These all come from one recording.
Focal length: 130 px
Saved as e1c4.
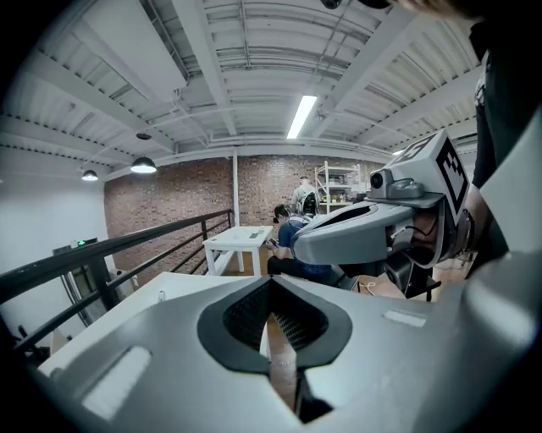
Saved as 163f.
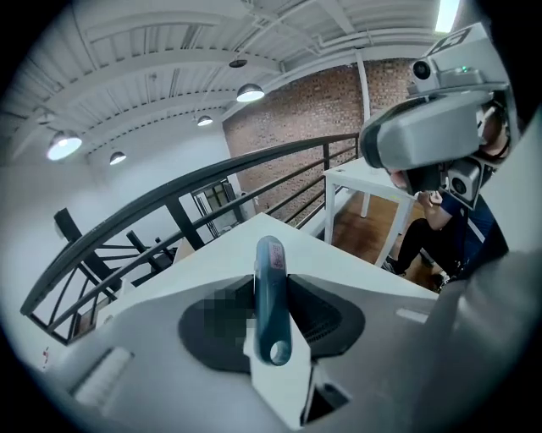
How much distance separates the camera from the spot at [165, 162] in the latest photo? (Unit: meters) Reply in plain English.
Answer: The camera sees the spot at [165, 162] in the latest photo at a depth of 4.04 m.
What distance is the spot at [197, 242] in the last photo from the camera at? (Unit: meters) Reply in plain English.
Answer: The distance from the camera to the spot at [197, 242] in the last photo is 0.61 m.
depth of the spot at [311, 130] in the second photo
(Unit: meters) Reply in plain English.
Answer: The spot at [311, 130] in the second photo lies at roughly 2.69 m from the camera.
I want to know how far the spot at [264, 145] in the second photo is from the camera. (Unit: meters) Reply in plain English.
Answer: The distance between the lens and the spot at [264, 145] in the second photo is 4.06 m.
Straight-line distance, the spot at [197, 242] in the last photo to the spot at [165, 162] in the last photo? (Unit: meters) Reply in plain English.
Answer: Straight-line distance, the spot at [197, 242] in the last photo to the spot at [165, 162] in the last photo: 5.58 m.
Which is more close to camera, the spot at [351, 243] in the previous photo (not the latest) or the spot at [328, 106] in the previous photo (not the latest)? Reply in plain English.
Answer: Weighing the spot at [351, 243] in the previous photo (not the latest) against the spot at [328, 106] in the previous photo (not the latest) for camera distance, the nearer is the spot at [351, 243] in the previous photo (not the latest).
